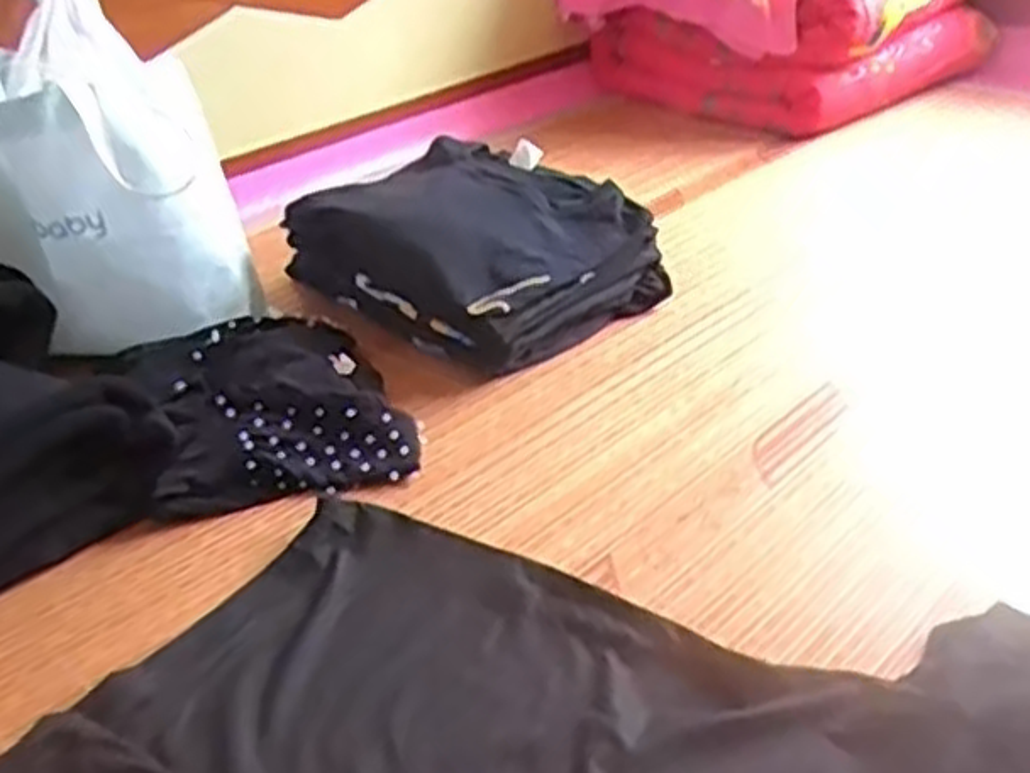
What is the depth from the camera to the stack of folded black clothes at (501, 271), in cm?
111.3
